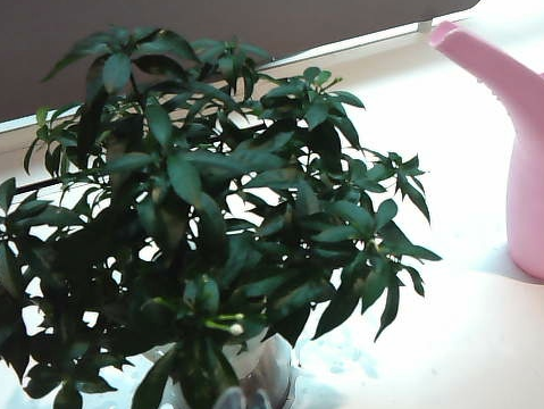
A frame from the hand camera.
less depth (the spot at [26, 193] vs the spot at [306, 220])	the spot at [306, 220]
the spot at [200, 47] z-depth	28.3 cm
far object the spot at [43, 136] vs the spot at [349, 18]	the spot at [349, 18]
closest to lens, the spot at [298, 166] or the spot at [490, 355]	the spot at [298, 166]
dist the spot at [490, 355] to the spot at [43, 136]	39.5 cm
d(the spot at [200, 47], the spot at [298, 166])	10.2 cm
